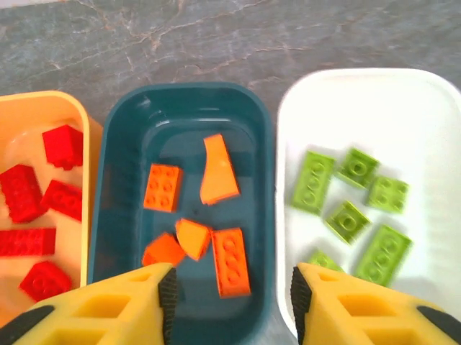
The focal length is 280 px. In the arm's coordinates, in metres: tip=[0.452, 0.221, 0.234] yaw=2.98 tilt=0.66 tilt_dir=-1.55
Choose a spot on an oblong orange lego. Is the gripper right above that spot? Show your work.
Oblong orange lego: pixel (231, 262)
Going straight down, the gripper lands at: (261, 242)
Gap right in the image ~ -0.031 m
Gap up in the image ~ -0.020 m
Image right, in the arm's axes = (cos(yaw), sin(yaw)) = (cos(2.98), sin(2.98)) = (-0.987, 0.161)
Image up, in the arm's axes = (-sin(yaw), cos(yaw)) = (-0.161, -0.987)
Move = gap right * image right + gap up * image up = -0.031 * (-0.987, 0.161) + (-0.020) * (-0.161, -0.987) = (0.034, 0.015) m
New position = tip + move = (0.452, 0.221) + (0.034, 0.015) = (0.486, 0.236) m
Distance to move = sqrt(0.034**2 + 0.015**2) = 0.037 m
Lined up (within 0.02 m)? 0.037 >= 0.02, so no
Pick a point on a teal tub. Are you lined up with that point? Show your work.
Teal tub: pixel (122, 215)
Going straight down, the gripper lands at: (261, 242)
Gap right in the image ~ -0.144 m
Gap up in the image ~ 0.027 m
Image right, in the arm's axes = (cos(yaw), sin(yaw)) = (cos(2.98), sin(2.98)) = (-0.987, 0.161)
Image up, in the arm's axes = (-sin(yaw), cos(yaw)) = (-0.161, -0.987)
Move = gap right * image right + gap up * image up = -0.144 * (-0.987, 0.161) + 0.027 * (-0.161, -0.987) = (0.138, -0.050) m
New position = tip + move = (0.452, 0.221) + (0.138, -0.050) = (0.590, 0.171) m
Distance to move = sqrt(0.138**2 + (-0.050)**2) = 0.147 m
Lined up (within 0.02 m)? 0.147 >= 0.02, so no
